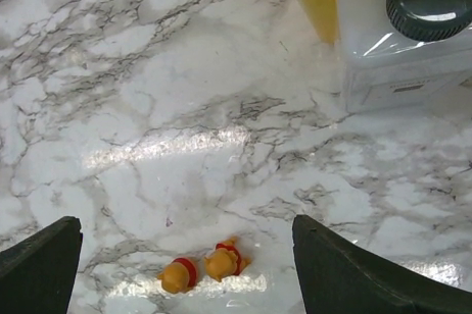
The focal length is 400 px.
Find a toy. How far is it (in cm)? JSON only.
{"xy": [224, 263], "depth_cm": 32.0}
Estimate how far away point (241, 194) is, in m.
0.36
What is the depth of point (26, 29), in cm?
43.8
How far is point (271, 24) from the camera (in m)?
0.35
